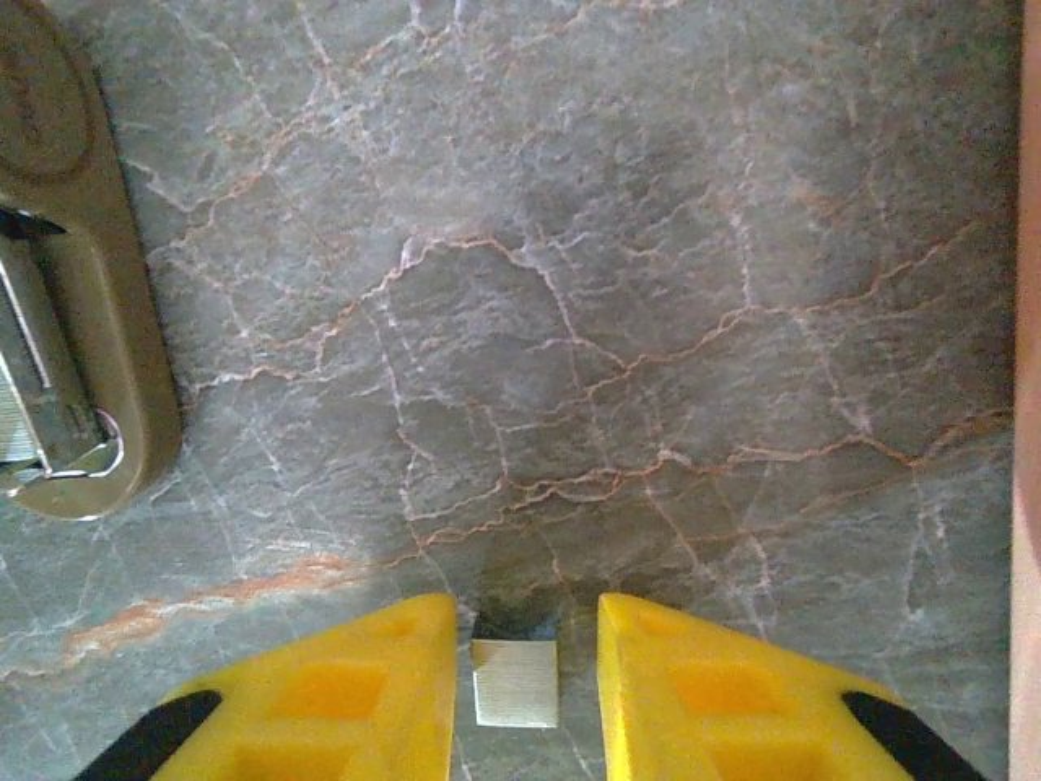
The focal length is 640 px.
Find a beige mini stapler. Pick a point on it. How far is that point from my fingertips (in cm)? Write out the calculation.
Where the fingertips would meet: at (529, 624), depth: about 9.3 cm
Beige mini stapler: at (88, 405), depth: about 8.1 cm
Ahead = object depth - fingertip depth = 8.1 - 9.3 = -1.2 cm
Right of the fingertips: about -5.7 cm
Down from the fingertips: about -3.3 cm
Distance = sqrt(ahead^2 + right^2 + down^2) = sqrt((-1.2)^2 + (-5.7)^2 + (-3.3)^2) = 6.7 cm
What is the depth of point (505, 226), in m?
0.08
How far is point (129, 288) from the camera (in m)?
0.08
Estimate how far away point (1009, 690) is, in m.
0.09
